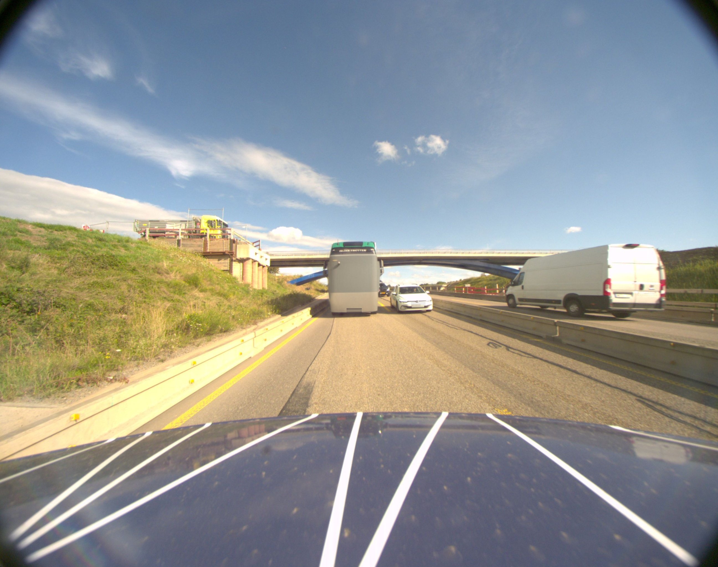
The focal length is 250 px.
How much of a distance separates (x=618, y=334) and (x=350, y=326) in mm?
8278

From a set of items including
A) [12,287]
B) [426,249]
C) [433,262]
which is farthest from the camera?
[433,262]

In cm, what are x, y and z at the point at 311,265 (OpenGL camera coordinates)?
(-1138, 497, -5912)

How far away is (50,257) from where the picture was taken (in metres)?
11.2

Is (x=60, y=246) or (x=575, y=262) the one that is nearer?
(x=575, y=262)

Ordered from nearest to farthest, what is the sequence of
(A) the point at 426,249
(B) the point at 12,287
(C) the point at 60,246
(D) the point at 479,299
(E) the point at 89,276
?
(B) the point at 12,287 → (E) the point at 89,276 → (C) the point at 60,246 → (D) the point at 479,299 → (A) the point at 426,249

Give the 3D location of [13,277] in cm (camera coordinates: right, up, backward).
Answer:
(-1252, 30, -910)

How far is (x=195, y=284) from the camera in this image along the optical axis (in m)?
15.6

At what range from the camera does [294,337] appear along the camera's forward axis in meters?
8.27

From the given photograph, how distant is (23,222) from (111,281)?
7658 millimetres

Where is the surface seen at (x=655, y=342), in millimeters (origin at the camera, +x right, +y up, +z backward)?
(7281, -1384, -6227)

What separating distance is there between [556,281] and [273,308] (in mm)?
13734

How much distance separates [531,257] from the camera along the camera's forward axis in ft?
181

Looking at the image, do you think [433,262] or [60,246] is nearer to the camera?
[60,246]

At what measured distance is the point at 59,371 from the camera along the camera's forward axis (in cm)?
413

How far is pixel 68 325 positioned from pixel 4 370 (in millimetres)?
1538

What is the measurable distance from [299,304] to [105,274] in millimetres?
11155

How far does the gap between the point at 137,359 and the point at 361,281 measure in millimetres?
8085

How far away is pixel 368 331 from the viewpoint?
878 centimetres

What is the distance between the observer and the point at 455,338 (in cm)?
741

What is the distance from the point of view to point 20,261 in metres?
10.1

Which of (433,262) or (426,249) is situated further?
(433,262)

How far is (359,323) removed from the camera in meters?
10.9
